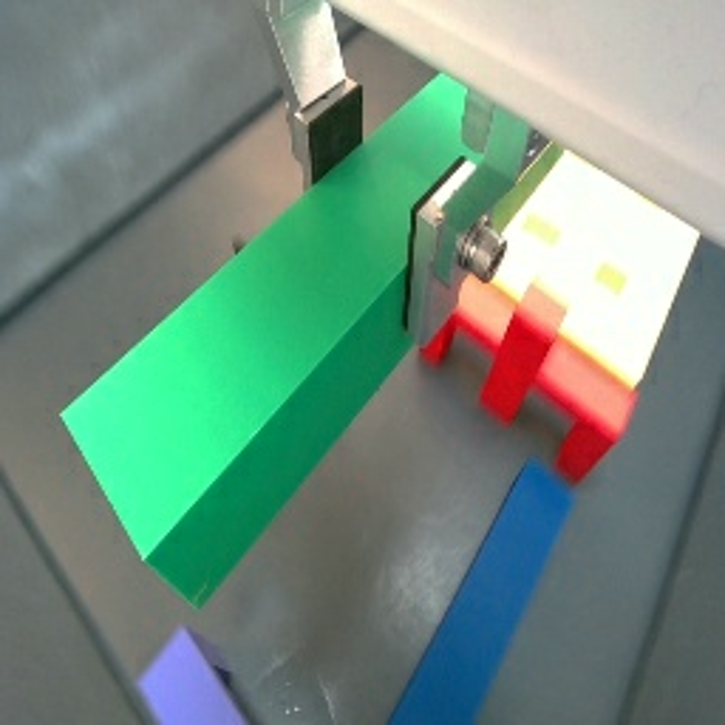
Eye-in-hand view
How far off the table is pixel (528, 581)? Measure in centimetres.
3.7 centimeters

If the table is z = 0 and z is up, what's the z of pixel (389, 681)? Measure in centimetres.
0.0 centimeters

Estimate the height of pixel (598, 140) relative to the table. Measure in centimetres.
30.2 centimeters

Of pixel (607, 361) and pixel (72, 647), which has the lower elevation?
pixel (72, 647)

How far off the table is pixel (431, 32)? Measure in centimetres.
30.0 centimeters

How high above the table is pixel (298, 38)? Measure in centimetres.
27.0 centimeters

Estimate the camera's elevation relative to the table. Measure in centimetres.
34.0 centimeters

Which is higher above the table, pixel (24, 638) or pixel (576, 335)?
pixel (576, 335)

